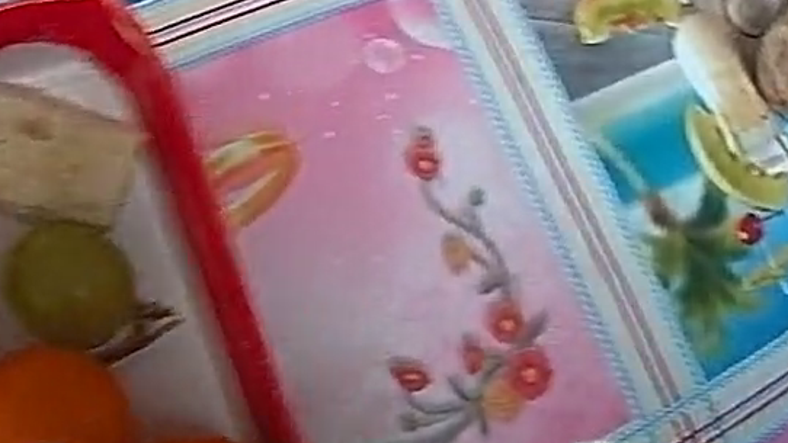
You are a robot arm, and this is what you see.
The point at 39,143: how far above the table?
3.2 cm.
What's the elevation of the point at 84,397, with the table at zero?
3.3 cm.
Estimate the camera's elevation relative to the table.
20.3 cm.
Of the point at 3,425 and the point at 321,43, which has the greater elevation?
The point at 3,425.
